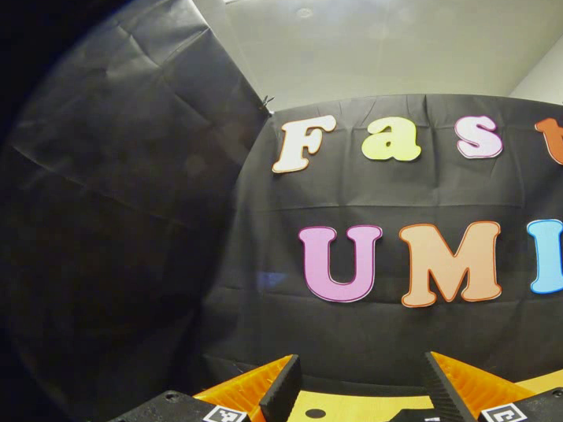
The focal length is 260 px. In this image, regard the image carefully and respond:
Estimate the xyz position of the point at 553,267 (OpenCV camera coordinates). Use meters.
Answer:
(0.822, 0.181, 0.401)

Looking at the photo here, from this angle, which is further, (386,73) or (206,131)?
(386,73)

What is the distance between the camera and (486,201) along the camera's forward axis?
23.54 inches

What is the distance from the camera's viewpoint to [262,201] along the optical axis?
3.528 ft

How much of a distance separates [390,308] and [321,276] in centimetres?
25.9

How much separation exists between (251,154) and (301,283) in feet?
2.286

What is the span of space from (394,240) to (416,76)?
1936 mm

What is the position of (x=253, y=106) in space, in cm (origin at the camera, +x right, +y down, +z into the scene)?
(-16.5, -55.1, 109.1)

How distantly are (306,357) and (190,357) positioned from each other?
1.517ft

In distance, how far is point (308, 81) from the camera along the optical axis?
213.5 centimetres

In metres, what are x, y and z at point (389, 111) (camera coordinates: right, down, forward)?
(0.426, -0.507, 0.935)

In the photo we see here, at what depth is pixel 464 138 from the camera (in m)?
0.711

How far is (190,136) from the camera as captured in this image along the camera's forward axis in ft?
2.518

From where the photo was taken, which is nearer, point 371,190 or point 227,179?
point 371,190

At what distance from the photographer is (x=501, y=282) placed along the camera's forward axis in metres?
0.501

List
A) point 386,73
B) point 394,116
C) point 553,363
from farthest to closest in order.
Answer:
point 386,73 → point 394,116 → point 553,363

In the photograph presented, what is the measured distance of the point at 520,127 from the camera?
582 millimetres

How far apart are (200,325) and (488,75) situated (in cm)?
278.4

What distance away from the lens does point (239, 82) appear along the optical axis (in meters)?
0.924

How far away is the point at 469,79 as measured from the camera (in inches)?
57.20

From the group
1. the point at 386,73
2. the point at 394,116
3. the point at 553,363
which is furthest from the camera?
the point at 386,73

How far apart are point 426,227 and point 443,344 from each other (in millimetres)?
438

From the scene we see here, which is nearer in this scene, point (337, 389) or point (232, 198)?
point (337, 389)
